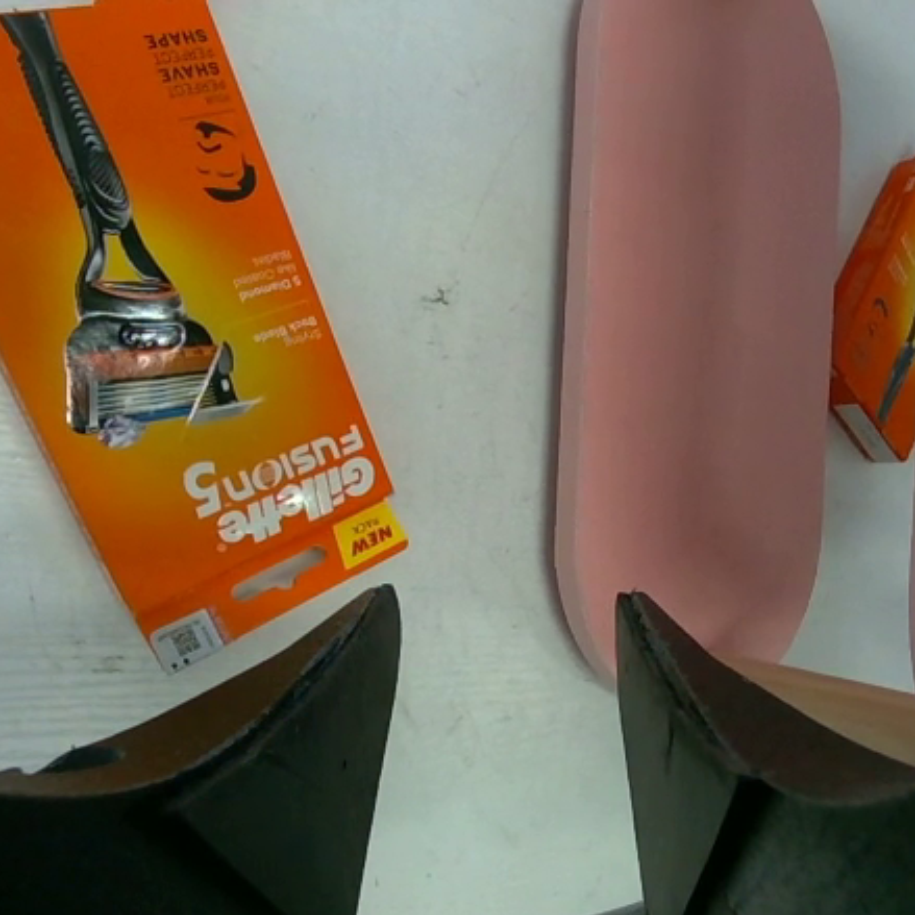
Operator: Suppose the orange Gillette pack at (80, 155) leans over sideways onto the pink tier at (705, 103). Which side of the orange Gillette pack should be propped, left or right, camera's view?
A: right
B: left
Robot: A: right
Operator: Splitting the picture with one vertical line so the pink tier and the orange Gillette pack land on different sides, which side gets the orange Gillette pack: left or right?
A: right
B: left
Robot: B: left
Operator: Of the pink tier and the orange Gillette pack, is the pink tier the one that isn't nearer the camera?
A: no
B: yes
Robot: B: yes
